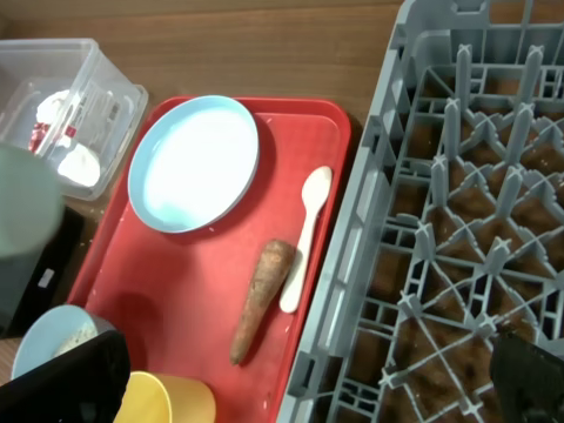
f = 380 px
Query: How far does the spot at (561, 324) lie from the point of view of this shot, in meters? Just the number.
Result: 0.276
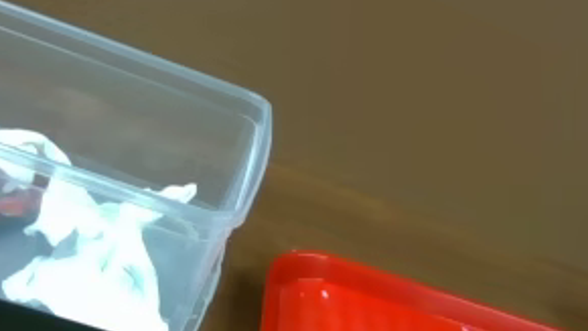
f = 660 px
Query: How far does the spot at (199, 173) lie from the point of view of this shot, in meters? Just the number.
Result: 0.469
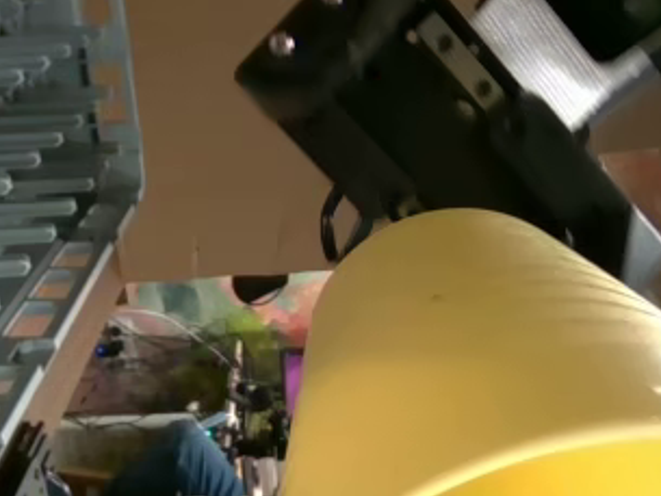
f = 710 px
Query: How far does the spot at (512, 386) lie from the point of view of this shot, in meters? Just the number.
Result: 0.068
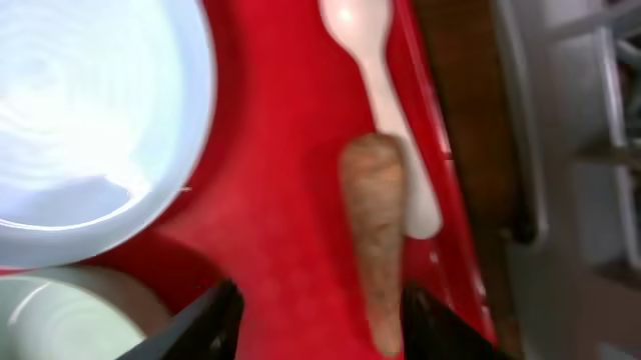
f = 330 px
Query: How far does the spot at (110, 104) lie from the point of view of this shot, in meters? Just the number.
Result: 0.166
